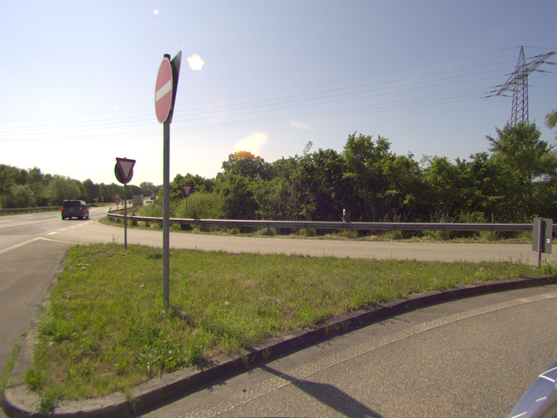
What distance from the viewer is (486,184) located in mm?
23523

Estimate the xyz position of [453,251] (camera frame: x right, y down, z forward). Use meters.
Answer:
(5.75, 1.35, 11.50)

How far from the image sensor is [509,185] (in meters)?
23.6

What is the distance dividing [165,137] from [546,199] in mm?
29982

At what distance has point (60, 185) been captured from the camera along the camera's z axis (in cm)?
7229

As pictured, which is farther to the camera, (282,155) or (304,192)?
(282,155)

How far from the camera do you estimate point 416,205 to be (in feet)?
72.7

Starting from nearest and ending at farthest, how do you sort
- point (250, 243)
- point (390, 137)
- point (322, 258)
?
1. point (322, 258)
2. point (250, 243)
3. point (390, 137)

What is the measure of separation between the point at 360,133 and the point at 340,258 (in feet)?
44.1

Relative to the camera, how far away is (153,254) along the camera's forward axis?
967 centimetres

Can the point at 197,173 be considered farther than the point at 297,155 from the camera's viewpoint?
Yes

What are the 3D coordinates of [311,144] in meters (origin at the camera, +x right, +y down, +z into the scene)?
(2.08, -3.95, 22.10)

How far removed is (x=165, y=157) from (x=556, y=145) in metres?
36.6

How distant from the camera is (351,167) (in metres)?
22.5

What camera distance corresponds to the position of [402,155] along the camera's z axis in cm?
2224

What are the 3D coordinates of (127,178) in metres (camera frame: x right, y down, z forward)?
(-4.67, -0.91, 10.62)

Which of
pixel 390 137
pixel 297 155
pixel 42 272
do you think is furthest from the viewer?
pixel 297 155

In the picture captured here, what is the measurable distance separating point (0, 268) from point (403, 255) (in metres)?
10.5

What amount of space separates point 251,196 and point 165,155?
77.4 feet

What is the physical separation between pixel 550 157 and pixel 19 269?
3366 cm

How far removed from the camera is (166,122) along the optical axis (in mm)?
4155

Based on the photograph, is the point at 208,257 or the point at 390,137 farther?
the point at 390,137

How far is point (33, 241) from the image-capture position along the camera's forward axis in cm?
1352
